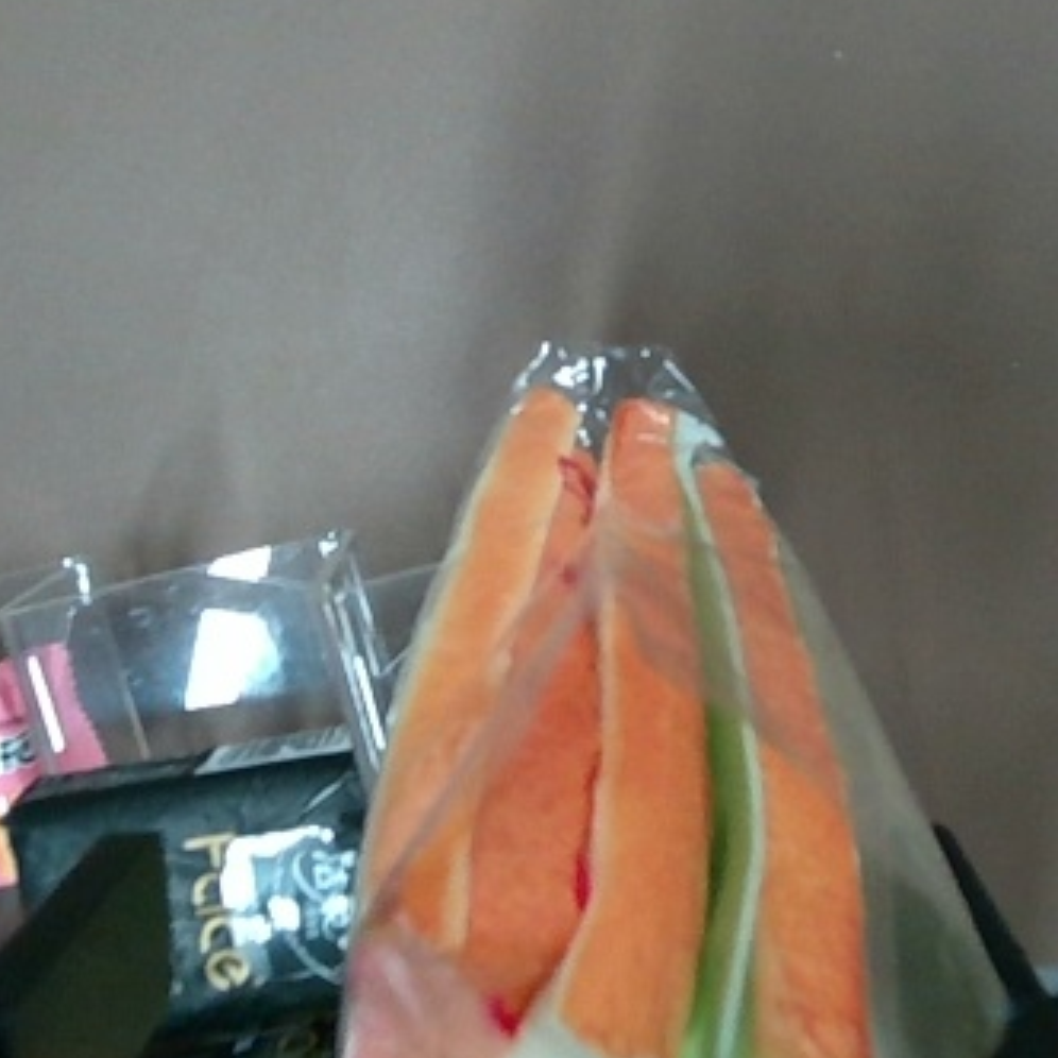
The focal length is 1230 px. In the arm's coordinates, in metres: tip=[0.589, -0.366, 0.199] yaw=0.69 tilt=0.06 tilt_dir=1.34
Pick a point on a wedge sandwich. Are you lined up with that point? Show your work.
Wedge sandwich: pixel (619, 769)
Spot straight below the gripper: (539, 840)
Error right in the image ≈ 0.009 m
Error up in the image ≈ 0.019 m
Image right, in the arm's axes = (cos(yaw), sin(yaw)) = (cos(0.69), sin(0.69)) = (0.771, 0.637)
Image up, in the arm's axes = (-sin(yaw), cos(yaw)) = (-0.637, 0.771)
Move = error right × image right + error up × image up = 0.009 × (0.771, 0.637) + 0.019 × (-0.637, 0.771) = (-0.005, 0.020) m
New position = tip + move = (0.589, -0.366) + (-0.005, 0.020) = (0.584, -0.346) m
Length of the move = √((-0.005)² + 0.020²) = 0.021 m
Lined up (within 0.02 m)? 0.021 ≥ 0.02, so no
